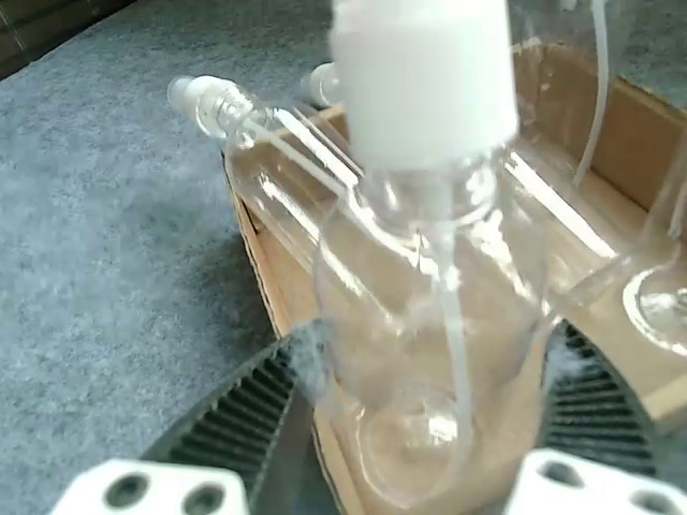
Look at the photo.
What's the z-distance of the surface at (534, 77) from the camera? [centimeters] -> 22.3cm
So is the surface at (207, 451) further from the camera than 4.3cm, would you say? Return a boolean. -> true
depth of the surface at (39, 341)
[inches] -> 8.2in
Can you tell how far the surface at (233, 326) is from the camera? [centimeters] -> 20.0cm
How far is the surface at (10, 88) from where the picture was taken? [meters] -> 0.387m
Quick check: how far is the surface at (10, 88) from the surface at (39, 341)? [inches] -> 11.1in
